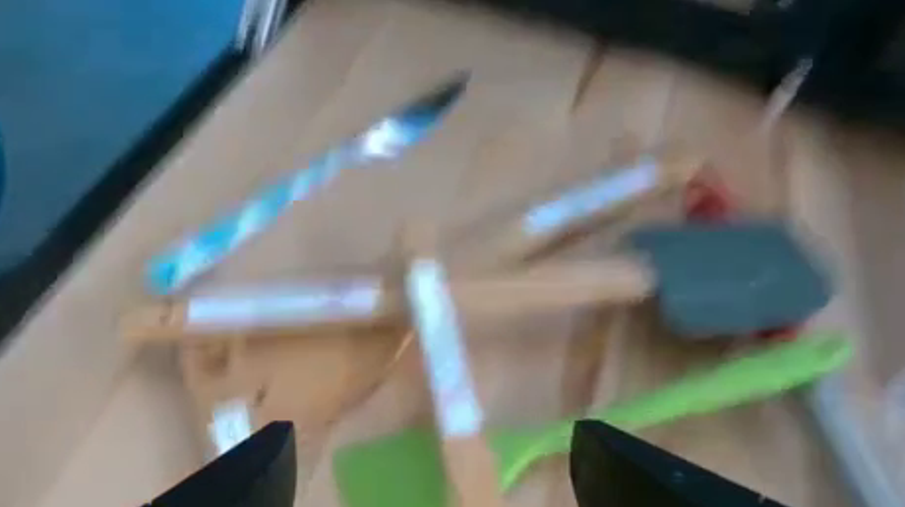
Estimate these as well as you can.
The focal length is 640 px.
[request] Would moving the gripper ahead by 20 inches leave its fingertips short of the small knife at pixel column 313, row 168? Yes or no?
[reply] No
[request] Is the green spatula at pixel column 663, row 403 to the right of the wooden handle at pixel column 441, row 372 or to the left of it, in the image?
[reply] right
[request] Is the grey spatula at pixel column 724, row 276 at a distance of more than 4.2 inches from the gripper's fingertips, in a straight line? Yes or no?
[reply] Yes
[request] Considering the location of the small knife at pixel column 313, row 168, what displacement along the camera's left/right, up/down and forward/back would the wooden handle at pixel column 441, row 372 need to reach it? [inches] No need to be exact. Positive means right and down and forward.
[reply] [-2, -4, 4]
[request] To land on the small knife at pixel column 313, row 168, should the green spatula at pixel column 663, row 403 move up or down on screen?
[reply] up
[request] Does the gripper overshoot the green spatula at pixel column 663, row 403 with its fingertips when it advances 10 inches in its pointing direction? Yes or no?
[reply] Yes
